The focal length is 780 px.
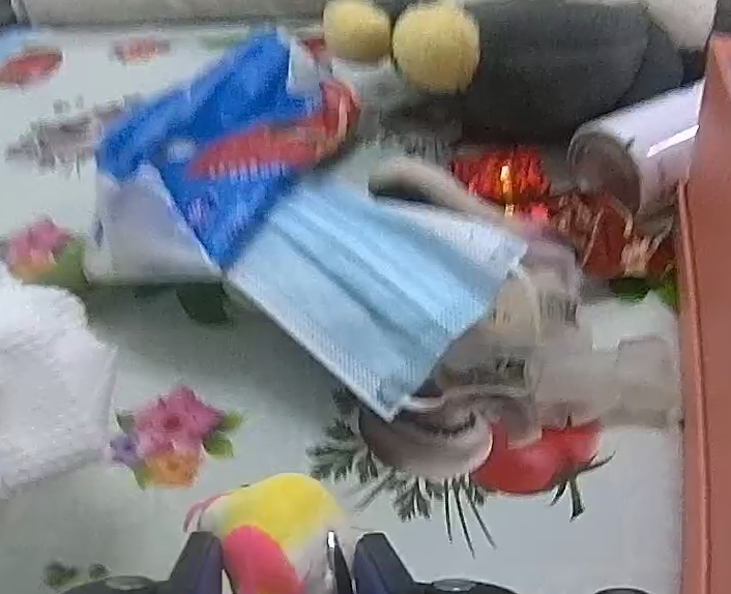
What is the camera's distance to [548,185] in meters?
0.42

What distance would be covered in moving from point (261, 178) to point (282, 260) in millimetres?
41

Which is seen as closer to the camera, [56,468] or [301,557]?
[301,557]

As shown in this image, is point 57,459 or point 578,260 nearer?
point 57,459

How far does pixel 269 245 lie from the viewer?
330mm

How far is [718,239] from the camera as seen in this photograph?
0.31m

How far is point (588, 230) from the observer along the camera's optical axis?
0.39m

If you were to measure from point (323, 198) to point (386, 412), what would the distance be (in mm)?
107

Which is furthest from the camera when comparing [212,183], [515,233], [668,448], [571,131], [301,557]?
[571,131]

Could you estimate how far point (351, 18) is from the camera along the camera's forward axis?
48.0cm

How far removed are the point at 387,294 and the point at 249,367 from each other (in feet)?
0.28

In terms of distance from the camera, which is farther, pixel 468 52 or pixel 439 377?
pixel 468 52

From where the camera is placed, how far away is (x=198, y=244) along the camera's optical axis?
0.32 meters

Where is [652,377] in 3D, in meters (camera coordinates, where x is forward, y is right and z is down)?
(0.318, 0.126, 0.033)

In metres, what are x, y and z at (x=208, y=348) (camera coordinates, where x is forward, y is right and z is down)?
(0.369, -0.076, 0.025)

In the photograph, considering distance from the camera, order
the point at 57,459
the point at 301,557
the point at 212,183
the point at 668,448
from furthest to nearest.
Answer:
the point at 212,183, the point at 668,448, the point at 57,459, the point at 301,557

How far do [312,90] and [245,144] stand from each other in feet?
0.19

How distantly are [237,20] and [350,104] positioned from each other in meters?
0.34

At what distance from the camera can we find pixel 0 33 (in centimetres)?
71.7

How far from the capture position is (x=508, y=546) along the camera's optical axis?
0.915 ft

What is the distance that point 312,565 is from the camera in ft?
0.50

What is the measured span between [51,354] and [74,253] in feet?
0.56

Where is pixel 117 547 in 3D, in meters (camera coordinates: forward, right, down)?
(0.285, -0.099, 0.100)
